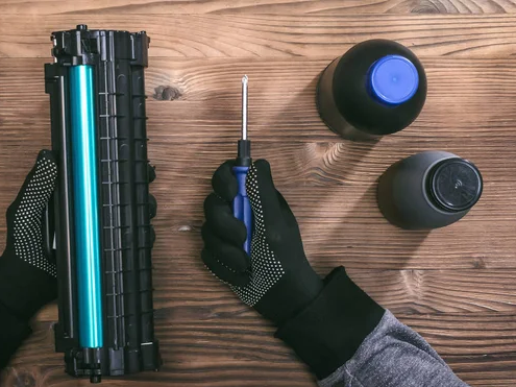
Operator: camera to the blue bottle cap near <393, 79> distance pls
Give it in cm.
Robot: Roughly 49.7 centimeters
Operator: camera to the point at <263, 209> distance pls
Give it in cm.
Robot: Roughly 56.1 centimeters
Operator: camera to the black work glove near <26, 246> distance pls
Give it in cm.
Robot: Roughly 57.1 centimeters
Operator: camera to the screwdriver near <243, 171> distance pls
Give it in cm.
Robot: Roughly 56.1 centimeters
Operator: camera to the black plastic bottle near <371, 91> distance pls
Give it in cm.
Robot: Roughly 50.0 centimeters
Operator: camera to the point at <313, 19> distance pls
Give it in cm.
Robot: Roughly 60.3 centimeters
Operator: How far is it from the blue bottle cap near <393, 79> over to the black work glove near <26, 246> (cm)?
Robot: Roughly 31.8 centimeters
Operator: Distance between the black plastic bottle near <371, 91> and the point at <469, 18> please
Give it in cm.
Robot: Roughly 17.4 centimeters
